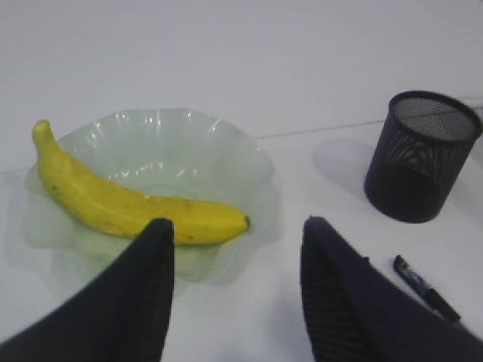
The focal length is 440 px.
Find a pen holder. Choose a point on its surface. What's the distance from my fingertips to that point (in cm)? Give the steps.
Where the fingertips would meet: at (239, 248), depth ≈ 12.0 cm
Pen holder: at (421, 158), depth ≈ 39.5 cm
Ahead = object depth − fingertip depth = 39.5 − 12.0 = 27.5 cm
Right of the fingertips ≈ 16.9 cm
Down from the fingertips ≈ -0.9 cm
Total distance = √(ahead² + right² + down²) = √(27.5² + 16.9² + (-0.9)²) = 32.3 cm
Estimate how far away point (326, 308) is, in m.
0.095
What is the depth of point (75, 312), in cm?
7.5
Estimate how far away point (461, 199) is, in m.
0.470
